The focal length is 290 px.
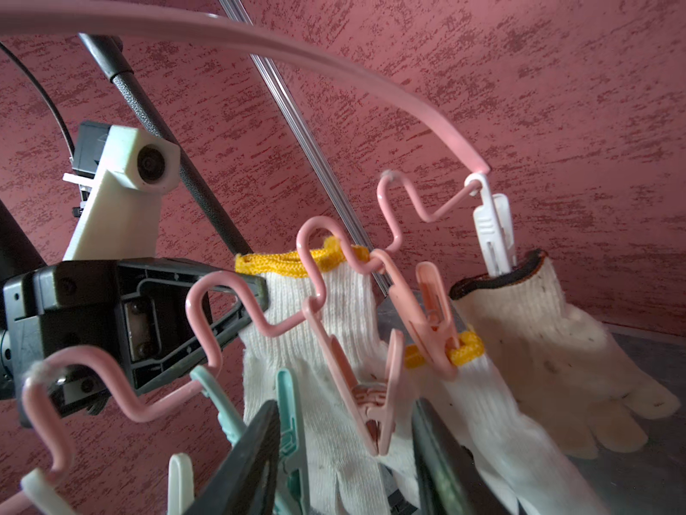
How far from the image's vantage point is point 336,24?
52.4 centimetres

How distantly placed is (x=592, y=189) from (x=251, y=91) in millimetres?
746

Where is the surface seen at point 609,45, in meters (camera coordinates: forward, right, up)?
(0.296, 0.280, 0.207)

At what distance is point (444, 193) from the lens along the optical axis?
1.891 ft

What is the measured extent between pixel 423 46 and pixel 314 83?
1.021ft

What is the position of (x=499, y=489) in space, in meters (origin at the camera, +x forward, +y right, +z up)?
(0.151, 0.081, -0.112)

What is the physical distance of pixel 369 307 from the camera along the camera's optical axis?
0.444ft

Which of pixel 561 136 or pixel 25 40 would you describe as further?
pixel 25 40

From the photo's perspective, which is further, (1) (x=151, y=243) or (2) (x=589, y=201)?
(2) (x=589, y=201)

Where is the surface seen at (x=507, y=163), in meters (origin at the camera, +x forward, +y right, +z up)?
(0.448, 0.259, 0.138)

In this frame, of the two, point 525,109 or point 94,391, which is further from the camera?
point 525,109

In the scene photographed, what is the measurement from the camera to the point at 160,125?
0.776 feet

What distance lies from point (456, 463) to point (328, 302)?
81 millimetres

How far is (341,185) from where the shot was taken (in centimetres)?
84.6

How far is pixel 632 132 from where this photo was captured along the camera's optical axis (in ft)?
1.063

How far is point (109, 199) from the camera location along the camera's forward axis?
0.162 m

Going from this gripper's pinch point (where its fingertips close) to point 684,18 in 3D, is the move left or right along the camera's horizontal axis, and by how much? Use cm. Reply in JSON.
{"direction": "right", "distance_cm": 30.8}

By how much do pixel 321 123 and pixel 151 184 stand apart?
634mm

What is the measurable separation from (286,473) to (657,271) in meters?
0.529

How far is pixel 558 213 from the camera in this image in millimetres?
437

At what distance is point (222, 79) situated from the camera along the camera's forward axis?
705mm

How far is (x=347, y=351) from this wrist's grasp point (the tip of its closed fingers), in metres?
0.040

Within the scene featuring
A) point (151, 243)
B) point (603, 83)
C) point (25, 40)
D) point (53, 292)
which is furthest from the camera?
point (25, 40)

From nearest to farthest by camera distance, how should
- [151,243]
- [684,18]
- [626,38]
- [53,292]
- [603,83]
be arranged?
1. [53,292]
2. [151,243]
3. [684,18]
4. [626,38]
5. [603,83]

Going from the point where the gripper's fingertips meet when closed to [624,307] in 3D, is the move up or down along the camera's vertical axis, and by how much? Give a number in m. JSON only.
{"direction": "down", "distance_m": 0.025}

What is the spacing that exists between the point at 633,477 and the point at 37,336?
537 millimetres

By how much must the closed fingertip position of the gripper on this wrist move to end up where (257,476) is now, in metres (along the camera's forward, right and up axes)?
(-0.022, -0.023, -0.002)
